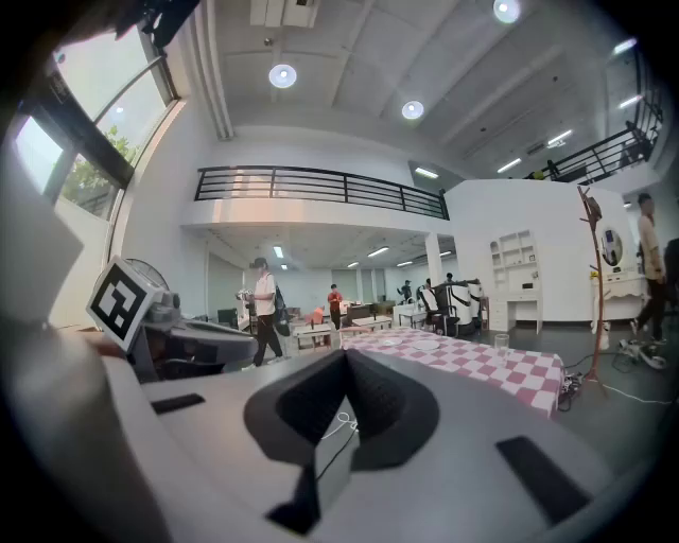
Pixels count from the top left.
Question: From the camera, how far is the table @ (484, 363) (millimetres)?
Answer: roughly 505 mm

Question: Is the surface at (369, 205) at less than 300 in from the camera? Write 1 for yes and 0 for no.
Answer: 1

